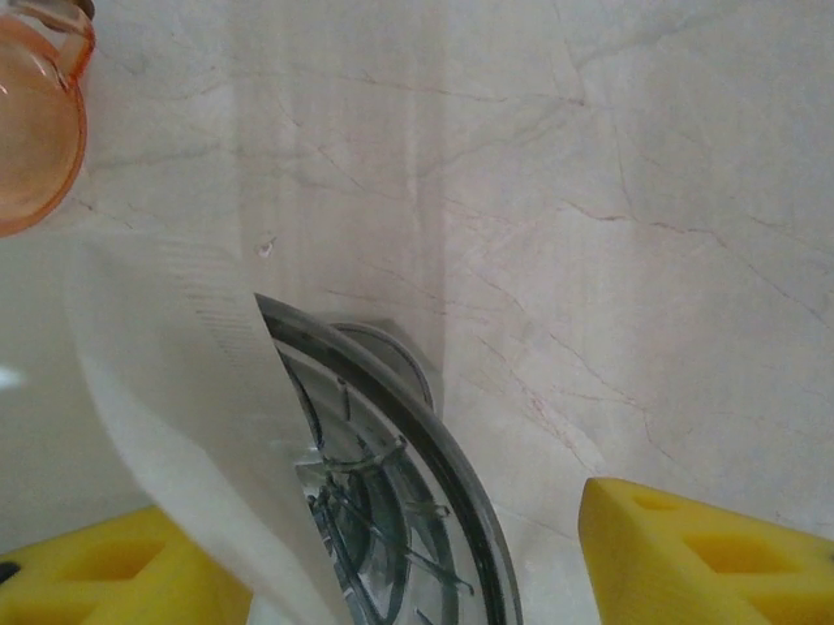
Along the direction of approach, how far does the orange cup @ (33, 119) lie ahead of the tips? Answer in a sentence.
Measured along the approach axis, the fingertips are short of the orange cup @ (33, 119) by 18.0 centimeters.
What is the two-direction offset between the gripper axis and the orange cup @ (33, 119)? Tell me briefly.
Move the gripper 17.6 centimeters left and 5.0 centimeters up.
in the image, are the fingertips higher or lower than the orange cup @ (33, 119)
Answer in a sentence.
The fingertips are lower in the image.
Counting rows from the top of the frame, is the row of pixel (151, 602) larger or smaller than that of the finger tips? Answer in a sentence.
The row number is larger for pixel (151, 602).
